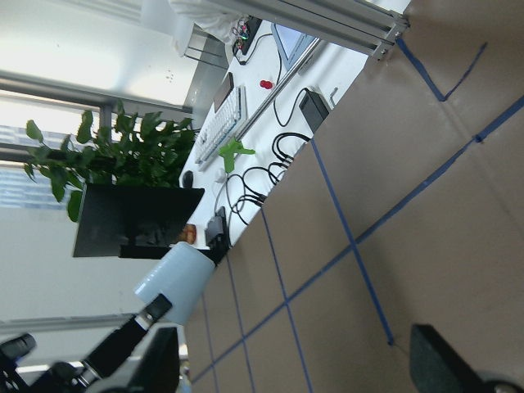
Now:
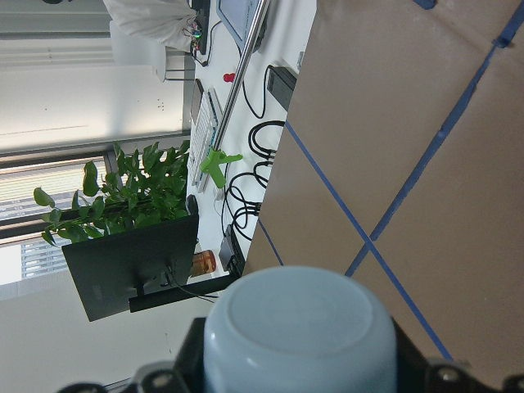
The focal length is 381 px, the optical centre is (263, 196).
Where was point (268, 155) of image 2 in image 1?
[284, 159]
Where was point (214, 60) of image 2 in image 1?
[253, 64]
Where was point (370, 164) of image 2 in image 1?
[370, 189]
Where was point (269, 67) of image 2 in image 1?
[305, 89]
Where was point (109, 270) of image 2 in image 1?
[114, 216]
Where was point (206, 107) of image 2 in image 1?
[234, 100]
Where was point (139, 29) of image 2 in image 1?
[187, 11]
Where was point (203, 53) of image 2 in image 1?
[244, 53]
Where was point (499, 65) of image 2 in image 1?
[472, 152]
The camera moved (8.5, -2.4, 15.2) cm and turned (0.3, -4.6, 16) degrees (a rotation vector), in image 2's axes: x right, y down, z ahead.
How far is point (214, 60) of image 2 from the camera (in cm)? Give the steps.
Same point in image 1: (253, 64)
Lens distortion: small
With the camera's turn undone = (253, 64) rotated by (-0.3, 4.6, -16) degrees = (248, 70)
Shift in x = 248 - 214 = 34 px
Pixels from centre = 248 - 263 = -15 px
Depth = (focal length * move right - pixels from centre * move ahead) / shift = (381 * 8.5 - (-15) * 15.2) / 34 = (3238.5 - (-228)) / 34 = 3466.5 / 34 = 102.0 cm
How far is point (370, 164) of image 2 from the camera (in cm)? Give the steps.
Same point in image 1: (370, 189)
Lens distortion: small
With the camera's turn undone = (370, 189) rotated by (-0.3, 4.6, -16) degrees = (397, 157)
Shift in x = 397 - 370 = 27 px
Pixels from centre = 397 - 263 = 134 px
Depth = (focal length * move right - pixels from centre * move ahead) / shift = (381 * 8.5 - 134 * 15.2) / 27 = (3238.5 - 2036.8) / 27 = 1201.7 / 27 = 44.5 cm
